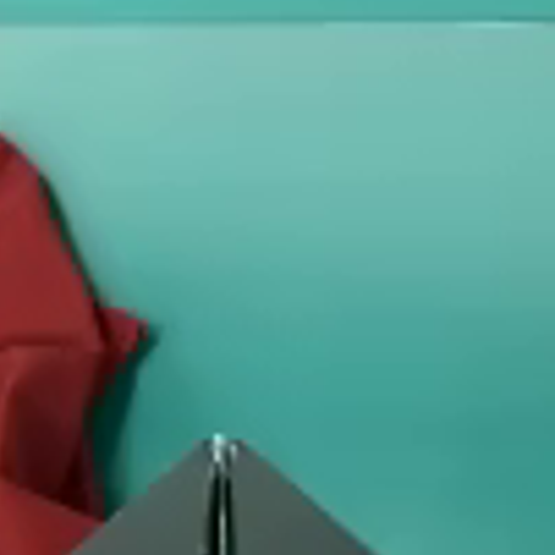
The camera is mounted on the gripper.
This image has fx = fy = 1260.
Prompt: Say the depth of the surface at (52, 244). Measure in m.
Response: about 0.747m

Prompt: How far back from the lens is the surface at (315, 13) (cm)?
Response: about 78.9cm

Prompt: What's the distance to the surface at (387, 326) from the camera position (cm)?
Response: about 64.8cm

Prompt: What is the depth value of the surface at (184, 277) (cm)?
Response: about 71.4cm

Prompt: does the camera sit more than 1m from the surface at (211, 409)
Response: no

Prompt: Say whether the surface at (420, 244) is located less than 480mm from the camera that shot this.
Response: no

